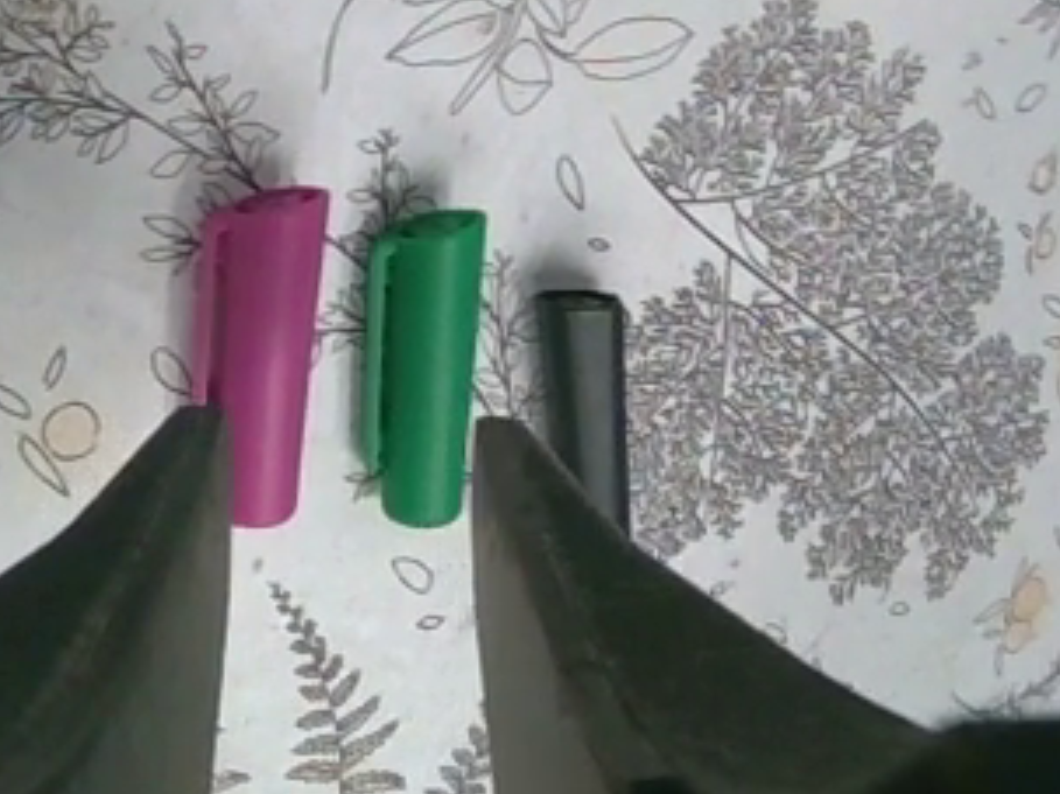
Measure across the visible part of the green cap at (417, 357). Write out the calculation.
Actual span ≈ 4.1 cm
Edges: (404, 521), (429, 215)
Span in the image = √((429 − 404)² + (521 − 215)²) = 307 px
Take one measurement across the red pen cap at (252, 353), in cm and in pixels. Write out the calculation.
Actual span ≈ 1.4 cm
Edges: (193, 347), (308, 360)
Span in the image = √((308 − 193)² + (360 − 347)²) = 116 px
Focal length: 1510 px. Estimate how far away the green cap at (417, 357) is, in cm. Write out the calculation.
Depth = focal length × actual span ÷ span in the image = 1510 × 4.1 ÷ 307 = 20.2 cm
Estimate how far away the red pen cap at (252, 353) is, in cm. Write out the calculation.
Depth = focal length × actual span ÷ span in the image = 1510 × 1.4 ÷ 116 = 18.2 cm
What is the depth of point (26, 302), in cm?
17.1
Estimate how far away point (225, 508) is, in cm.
13.6
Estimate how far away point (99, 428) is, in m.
0.18
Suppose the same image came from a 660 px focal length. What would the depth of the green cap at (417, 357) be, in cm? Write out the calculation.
Depth = focal length × actual span ÷ span in the image = 660 × 4.1 ÷ 307 = 8.8 cm
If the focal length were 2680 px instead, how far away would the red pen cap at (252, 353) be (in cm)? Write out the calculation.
Depth = focal length × actual span ÷ span in the image = 2680 × 1.4 ÷ 116 = 32.3 cm
